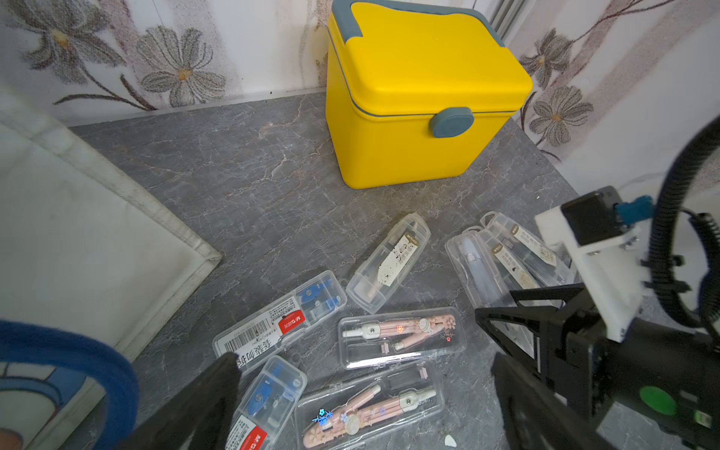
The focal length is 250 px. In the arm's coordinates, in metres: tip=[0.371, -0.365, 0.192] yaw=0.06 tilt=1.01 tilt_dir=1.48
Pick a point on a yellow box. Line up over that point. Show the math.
Yellow box: pixel (426, 75)
Where the gripper would land: (324, 374)
Offset right in the picture ≈ 0.060 m
Offset up in the picture ≈ 0.222 m
Picture right, in the arm's axes = (cos(yaw), sin(yaw)) = (cos(0.06), sin(0.06)) = (0.998, 0.060)
Picture up, in the arm's axes = (-sin(yaw), cos(yaw)) = (-0.060, 0.998)
Move = offset right × picture right + offset up × picture up = 0.060 × (0.998, 0.060) + 0.222 × (-0.060, 0.998) = (0.047, 0.225) m
Target = tip + move = (0.371, -0.365) + (0.047, 0.225) = (0.418, -0.140) m
Distance to move = √(0.047² + 0.225²) = 0.230 m
Lined up before moving (within 0.02 m)? 0.230 ≥ 0.02, so no
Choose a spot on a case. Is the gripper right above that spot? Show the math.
Case: pixel (381, 339)
Where the gripper would land: (324, 374)
Offset right in the picture ≈ 0.056 m
Offset up in the picture ≈ 0.030 m
Picture right, in the arm's axes = (cos(yaw), sin(yaw)) = (cos(0.06), sin(0.06)) = (0.998, 0.060)
Picture up, in the arm's axes = (-sin(yaw), cos(yaw)) = (-0.060, 0.998)
Move = offset right × picture right + offset up × picture up = 0.056 × (0.998, 0.060) + 0.030 × (-0.060, 0.998) = (0.054, 0.033) m
Target = tip + move = (0.371, -0.365) + (0.054, 0.033) = (0.425, -0.332) m
Distance to move = √(0.054² + 0.033²) = 0.063 m
Lined up (within 0.02 m)? 0.063 ≥ 0.02, so no
